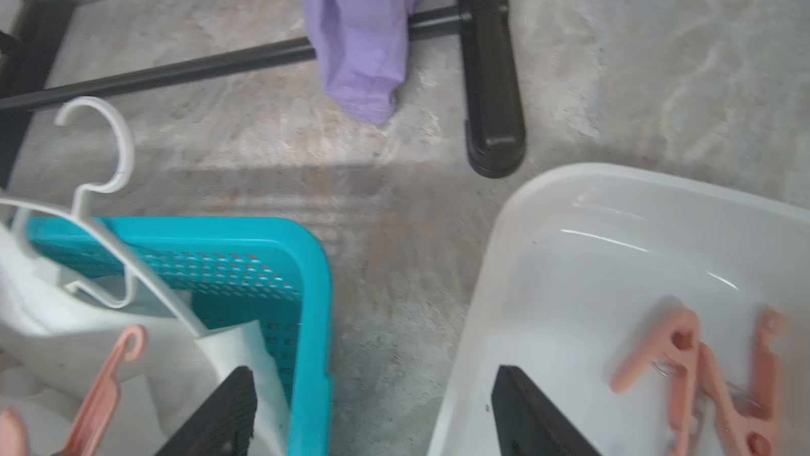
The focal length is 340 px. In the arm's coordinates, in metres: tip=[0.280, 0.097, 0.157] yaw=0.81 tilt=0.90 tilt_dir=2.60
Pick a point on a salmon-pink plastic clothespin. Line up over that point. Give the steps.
Salmon-pink plastic clothespin: at (671, 344)
Where the gripper would land: (434, 359)
Error right in the image ≈ 0.131 m
Error up in the image ≈ 0.010 m
Image right, in the arm's axes = (cos(yaw), sin(yaw)) = (cos(0.81), sin(0.81)) = (0.689, 0.724)
Image up, in the arm's axes = (-sin(yaw), cos(yaw)) = (-0.724, 0.689)
Move = error right · image right + error up · image up = 0.131 · (0.689, 0.724) + 0.010 · (-0.724, 0.689) = (0.083, 0.102) m
Goal = tip + move = (0.280, 0.097) + (0.083, 0.102) = (0.363, 0.199) m
Length of the move = √(0.083² + 0.102²) = 0.132 m
Lined up already (within 0.02 m)? 0.132 ≥ 0.02, so no
